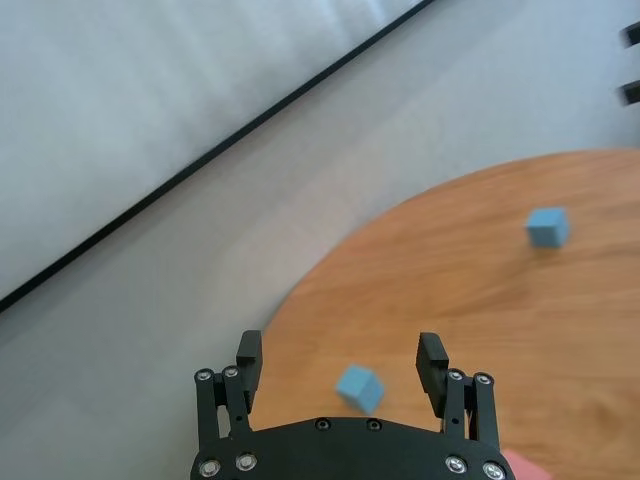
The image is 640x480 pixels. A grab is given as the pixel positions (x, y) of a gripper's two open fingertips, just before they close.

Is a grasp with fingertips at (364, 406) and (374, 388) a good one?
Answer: No

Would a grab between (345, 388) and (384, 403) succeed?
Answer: Yes

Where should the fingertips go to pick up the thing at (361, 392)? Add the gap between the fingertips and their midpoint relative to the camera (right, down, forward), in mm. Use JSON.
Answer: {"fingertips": [[355, 419], [382, 376]], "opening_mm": 50, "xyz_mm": [52, 148, 377]}

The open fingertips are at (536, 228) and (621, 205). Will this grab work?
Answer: No

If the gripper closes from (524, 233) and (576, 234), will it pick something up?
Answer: Yes

